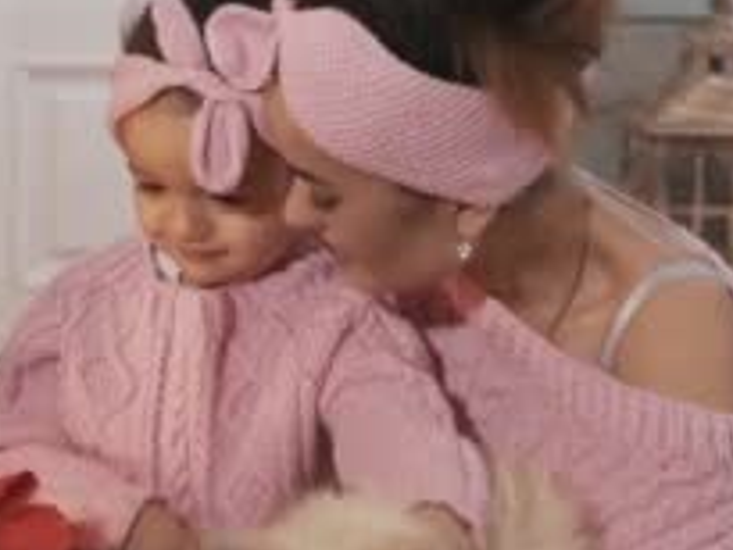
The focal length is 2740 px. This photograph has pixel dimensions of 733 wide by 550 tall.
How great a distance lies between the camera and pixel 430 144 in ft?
6.63

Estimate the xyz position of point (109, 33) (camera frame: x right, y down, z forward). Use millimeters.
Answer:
(-475, -446, 5059)

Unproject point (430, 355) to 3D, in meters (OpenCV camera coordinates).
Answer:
(0.05, 0.06, 2.18)

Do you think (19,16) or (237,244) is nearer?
(237,244)

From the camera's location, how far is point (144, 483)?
221cm

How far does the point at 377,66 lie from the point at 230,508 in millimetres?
406

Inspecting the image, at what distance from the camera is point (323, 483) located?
226 cm

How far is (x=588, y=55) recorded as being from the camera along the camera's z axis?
2.07 meters

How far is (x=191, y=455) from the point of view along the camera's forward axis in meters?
2.21

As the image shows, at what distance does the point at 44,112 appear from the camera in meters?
5.07

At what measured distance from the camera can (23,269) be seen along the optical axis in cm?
511

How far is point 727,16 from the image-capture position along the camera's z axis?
4769 mm

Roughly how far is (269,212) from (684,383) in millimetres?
356

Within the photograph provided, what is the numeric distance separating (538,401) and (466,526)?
149 millimetres

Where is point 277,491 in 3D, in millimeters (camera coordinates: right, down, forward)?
(-72, 174, 2201)

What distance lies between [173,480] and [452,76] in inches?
16.5

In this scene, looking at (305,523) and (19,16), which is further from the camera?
(19,16)

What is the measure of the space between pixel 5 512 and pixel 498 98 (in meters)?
0.49

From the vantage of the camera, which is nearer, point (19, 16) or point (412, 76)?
point (412, 76)

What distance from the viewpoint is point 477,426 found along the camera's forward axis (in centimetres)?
216

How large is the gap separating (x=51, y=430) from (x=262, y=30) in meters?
0.42
